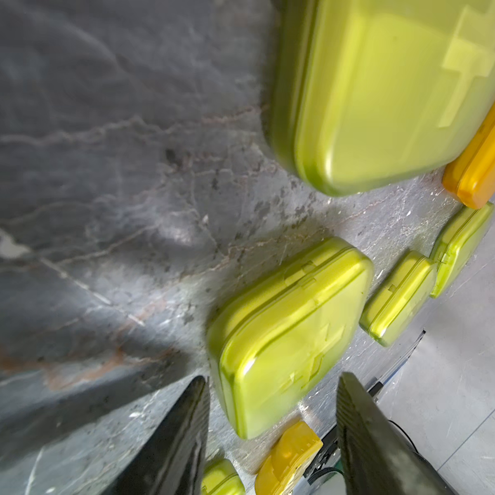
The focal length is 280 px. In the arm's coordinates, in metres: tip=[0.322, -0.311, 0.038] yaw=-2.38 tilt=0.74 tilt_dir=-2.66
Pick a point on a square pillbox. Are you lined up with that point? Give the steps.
Square pillbox: at (289, 334)
Where the gripper would land if lowered straight down: (267, 386)
Error right in the image ~ 0.009 m
Error up in the image ~ 0.019 m
Image right, in the arm's axes = (cos(yaw), sin(yaw)) = (cos(-2.38), sin(-2.38)) = (-0.724, -0.690)
Image up, in the arm's axes = (-sin(yaw), cos(yaw)) = (0.690, -0.724)
Move = error right * image right + error up * image up = 0.009 * (-0.724, -0.690) + 0.019 * (0.690, -0.724) = (0.007, -0.020) m
Goal = tip + move = (0.322, -0.311) + (0.007, -0.020) = (0.329, -0.331) m
Distance to move = sqrt(0.007**2 + (-0.020)**2) = 0.021 m
Lined up (within 0.02 m)? 0.021 >= 0.02, so no
